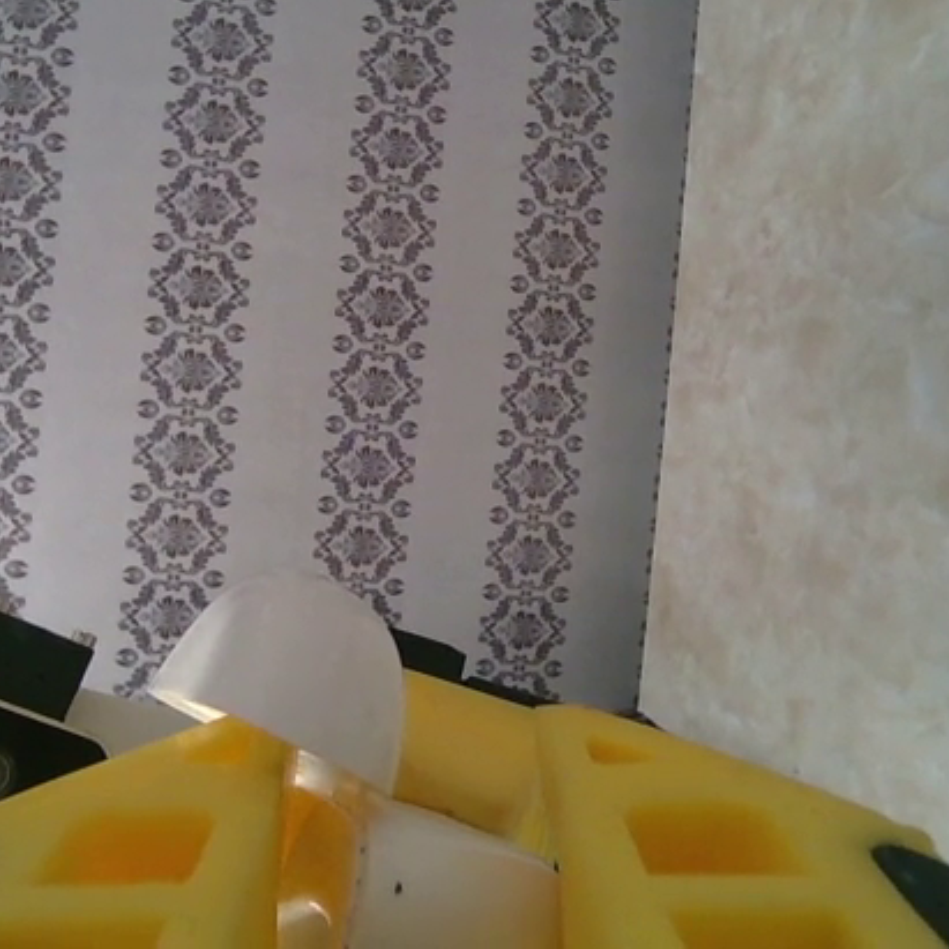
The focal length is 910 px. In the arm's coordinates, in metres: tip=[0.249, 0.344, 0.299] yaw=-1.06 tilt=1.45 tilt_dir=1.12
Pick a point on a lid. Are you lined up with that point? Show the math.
Lid: pixel (282, 673)
Spot straight below the gripper: right of the image
Gap right in the image ≈ 0.014 m (measured in the arm's xy plane; from this camera angle, the point appears left of the landing spot)
Gap up in the image ≈ 0.004 m
Image right, in the arm's axes = (cos(yaw), sin(yaw)) = (cos(-1.06), sin(-1.06)) = (0.489, -0.872)
Image up, in the arm's axes = (-sin(yaw), cos(yaw)) = (0.872, 0.489)
Move = gap right × image right + gap up × image up = 0.014 × (0.489, -0.872) + 0.004 × (0.872, 0.489) = (0.010, -0.010) m
Goal = tip + move = (0.249, 0.344) + (0.010, -0.010) = (0.259, 0.334) m
Length of the move = √(0.010² + (-0.010)²) = 0.014 m
Lined up (within 0.02 m)? 0.014 < 0.02, so yes
